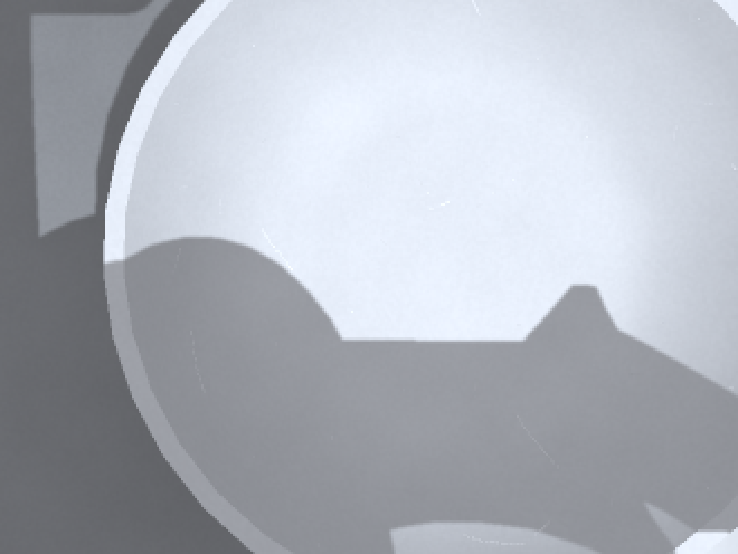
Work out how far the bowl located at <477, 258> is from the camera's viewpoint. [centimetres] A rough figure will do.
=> 17 centimetres
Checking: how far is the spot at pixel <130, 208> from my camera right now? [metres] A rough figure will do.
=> 0.14 metres
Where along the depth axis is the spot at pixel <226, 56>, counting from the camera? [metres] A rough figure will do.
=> 0.15 metres
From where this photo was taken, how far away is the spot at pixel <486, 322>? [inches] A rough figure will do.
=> 7 inches
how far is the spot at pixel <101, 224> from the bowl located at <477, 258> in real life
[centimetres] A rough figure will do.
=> 7 centimetres
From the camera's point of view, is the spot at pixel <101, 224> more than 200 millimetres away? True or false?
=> false
